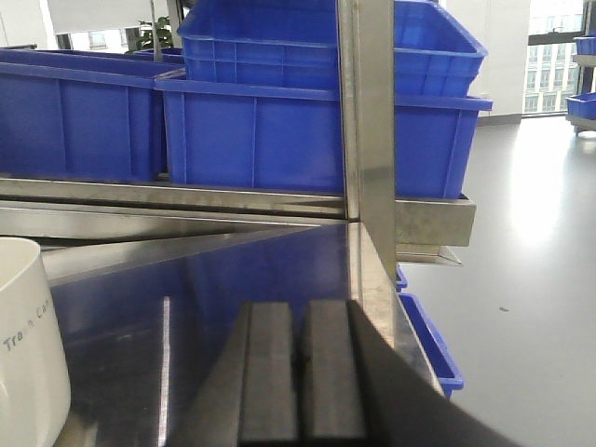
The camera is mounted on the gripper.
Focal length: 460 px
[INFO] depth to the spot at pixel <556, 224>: 2224 millimeters.
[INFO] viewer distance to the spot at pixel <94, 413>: 288 millimeters.
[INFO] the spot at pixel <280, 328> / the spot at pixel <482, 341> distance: 1538 millimeters.
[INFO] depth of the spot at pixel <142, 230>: 623 millimeters.
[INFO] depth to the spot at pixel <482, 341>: 1464 millimeters.
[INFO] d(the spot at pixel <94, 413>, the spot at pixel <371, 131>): 416 millimeters.
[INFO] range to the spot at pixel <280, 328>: 101 millimeters.
